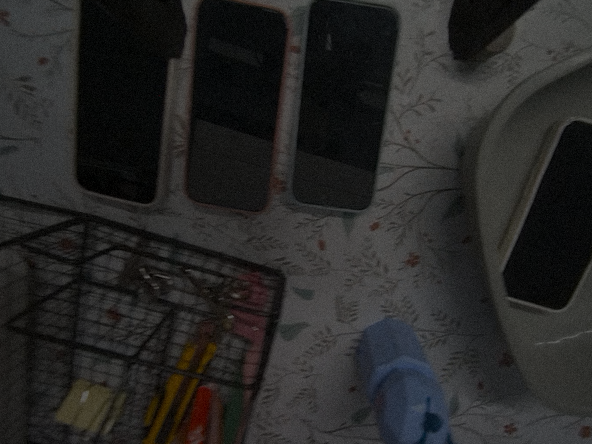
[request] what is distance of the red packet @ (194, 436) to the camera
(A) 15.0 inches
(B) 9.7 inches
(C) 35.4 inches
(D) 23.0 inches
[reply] B
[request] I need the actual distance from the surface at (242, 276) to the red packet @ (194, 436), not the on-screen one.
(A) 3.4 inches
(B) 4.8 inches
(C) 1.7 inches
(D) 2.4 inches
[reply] B
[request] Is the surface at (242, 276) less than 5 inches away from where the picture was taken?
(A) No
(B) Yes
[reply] A
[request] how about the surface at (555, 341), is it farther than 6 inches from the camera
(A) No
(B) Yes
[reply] B
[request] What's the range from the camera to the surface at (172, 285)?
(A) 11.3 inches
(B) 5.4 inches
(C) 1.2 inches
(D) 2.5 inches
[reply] A
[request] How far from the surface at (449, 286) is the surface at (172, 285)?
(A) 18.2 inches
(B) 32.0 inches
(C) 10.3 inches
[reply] C
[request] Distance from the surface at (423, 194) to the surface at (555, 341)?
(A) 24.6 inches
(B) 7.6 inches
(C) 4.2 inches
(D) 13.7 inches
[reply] B
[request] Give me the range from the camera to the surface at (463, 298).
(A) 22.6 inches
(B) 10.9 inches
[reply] B
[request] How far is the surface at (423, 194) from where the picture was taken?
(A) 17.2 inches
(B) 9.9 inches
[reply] B
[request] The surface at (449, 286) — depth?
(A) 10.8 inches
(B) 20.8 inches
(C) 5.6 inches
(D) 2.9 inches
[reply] A
